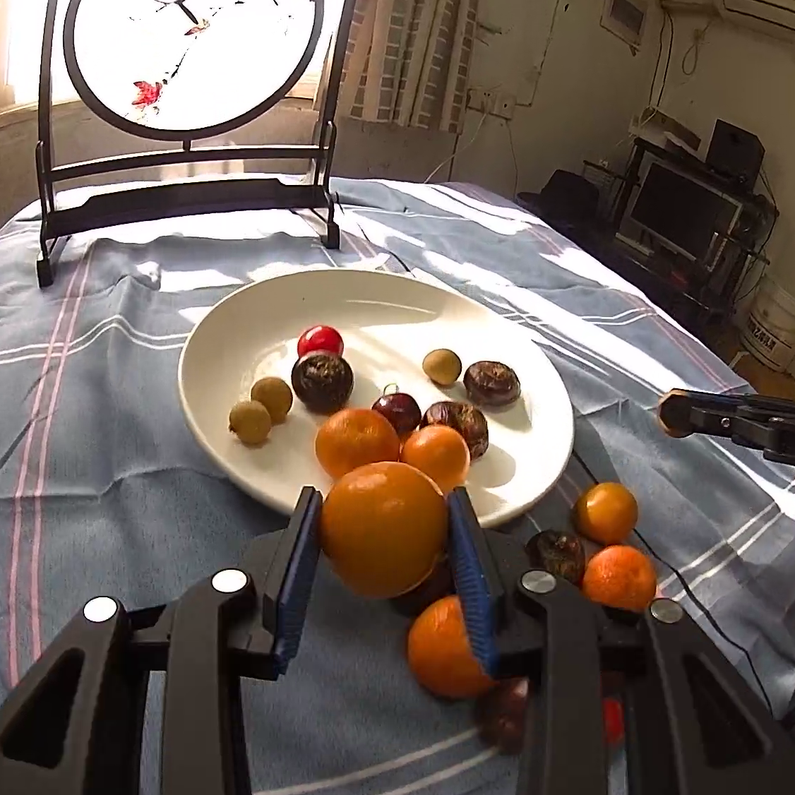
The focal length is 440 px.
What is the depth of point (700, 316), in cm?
94.2
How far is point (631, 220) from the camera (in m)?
1.447
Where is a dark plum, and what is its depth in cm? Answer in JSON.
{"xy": [505, 714], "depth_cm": 13.0}
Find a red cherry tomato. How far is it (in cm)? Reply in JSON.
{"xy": [320, 341], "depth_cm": 28.6}
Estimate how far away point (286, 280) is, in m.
0.341
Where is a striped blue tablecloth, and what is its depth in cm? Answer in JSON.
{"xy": [34, 495], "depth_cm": 18.2}
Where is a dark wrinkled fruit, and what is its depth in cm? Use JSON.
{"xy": [557, 555], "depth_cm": 20.0}
